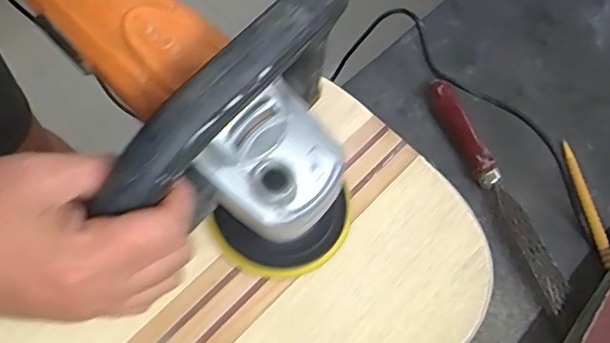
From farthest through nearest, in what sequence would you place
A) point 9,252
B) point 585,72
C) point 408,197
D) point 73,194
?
point 585,72 > point 408,197 > point 73,194 > point 9,252

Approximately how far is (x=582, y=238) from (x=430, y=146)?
0.560 ft

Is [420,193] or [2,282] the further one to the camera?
[420,193]

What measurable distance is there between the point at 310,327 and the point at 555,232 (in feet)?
0.898

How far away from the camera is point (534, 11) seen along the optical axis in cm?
59.5

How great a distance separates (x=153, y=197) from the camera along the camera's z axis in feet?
0.821

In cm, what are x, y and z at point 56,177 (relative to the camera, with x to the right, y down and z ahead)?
(-12.3, 0.3, 25.1)

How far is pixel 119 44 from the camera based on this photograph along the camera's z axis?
1.096 ft

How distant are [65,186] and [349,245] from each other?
0.238 meters

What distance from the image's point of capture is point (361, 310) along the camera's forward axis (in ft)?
1.323

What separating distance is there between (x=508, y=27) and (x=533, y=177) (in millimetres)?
184

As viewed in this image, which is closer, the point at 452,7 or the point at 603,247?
the point at 603,247

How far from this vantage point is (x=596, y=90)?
56.1 cm

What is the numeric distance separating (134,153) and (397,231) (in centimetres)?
25.4

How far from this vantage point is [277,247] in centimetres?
40.3

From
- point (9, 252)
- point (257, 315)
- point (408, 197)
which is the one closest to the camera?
point (9, 252)

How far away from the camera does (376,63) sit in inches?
21.74

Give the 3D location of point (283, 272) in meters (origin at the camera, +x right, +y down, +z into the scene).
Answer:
(-0.017, 0.080, 0.401)

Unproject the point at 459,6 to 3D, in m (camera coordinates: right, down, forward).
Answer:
(0.181, -0.193, 0.594)

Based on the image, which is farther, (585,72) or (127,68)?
(585,72)

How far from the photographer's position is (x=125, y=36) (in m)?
0.333

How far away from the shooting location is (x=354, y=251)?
42.2 cm

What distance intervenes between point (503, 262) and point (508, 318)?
0.165ft
